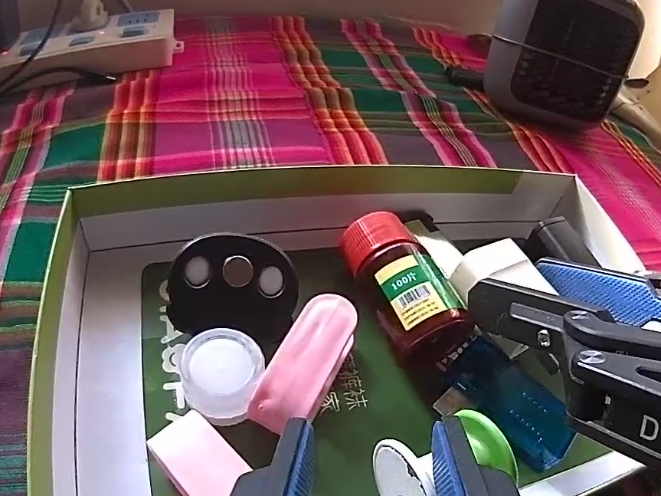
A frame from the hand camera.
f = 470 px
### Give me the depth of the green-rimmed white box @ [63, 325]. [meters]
approx. 0.136m

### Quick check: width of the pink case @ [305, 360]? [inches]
approx. 0.8in

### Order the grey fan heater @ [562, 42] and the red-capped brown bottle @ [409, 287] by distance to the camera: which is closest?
the red-capped brown bottle

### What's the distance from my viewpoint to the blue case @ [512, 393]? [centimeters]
approx. 16.0cm

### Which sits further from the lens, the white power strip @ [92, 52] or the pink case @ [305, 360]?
the white power strip

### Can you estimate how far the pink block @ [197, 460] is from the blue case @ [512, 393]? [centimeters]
approx. 10.7cm

